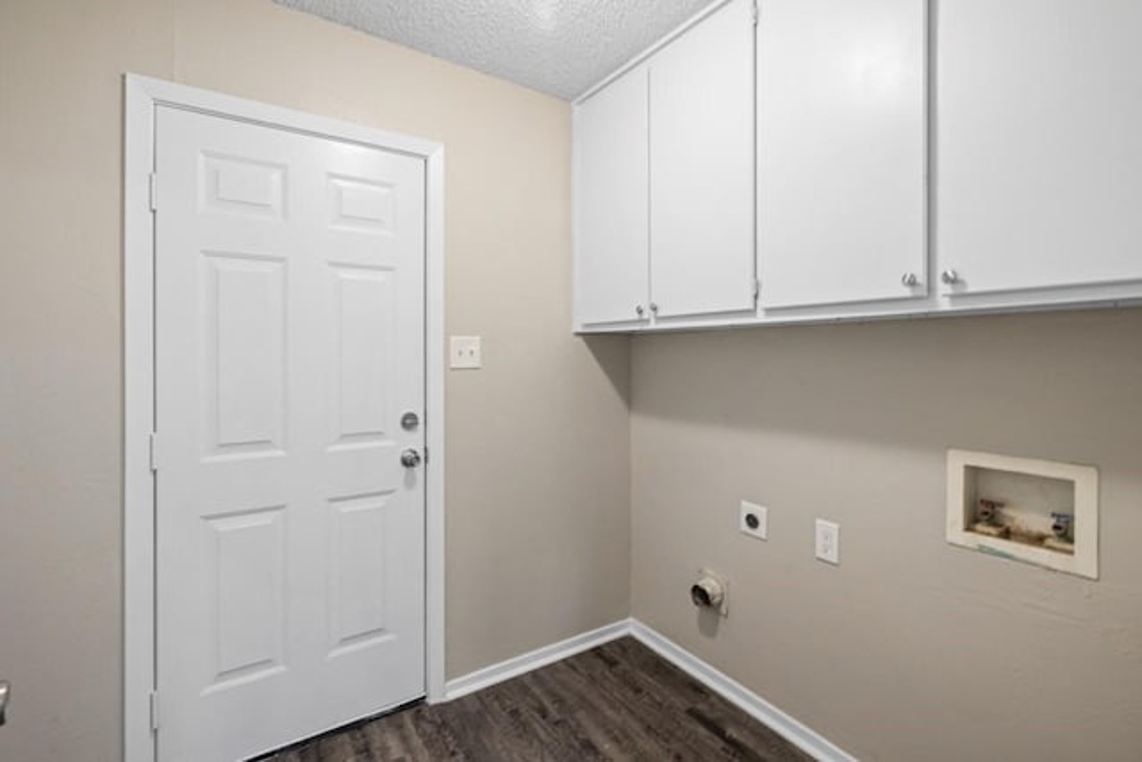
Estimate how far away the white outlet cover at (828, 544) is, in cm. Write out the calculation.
Edges: (827, 520), (827, 562)
True size ≈ 13.4 cm
Apparent size = 562 - 520 = 42 px
Focal length ≈ 540 px
Depth = focal length · true size / apparent size = 540 · 13.4 / 42 = 172.3 cm
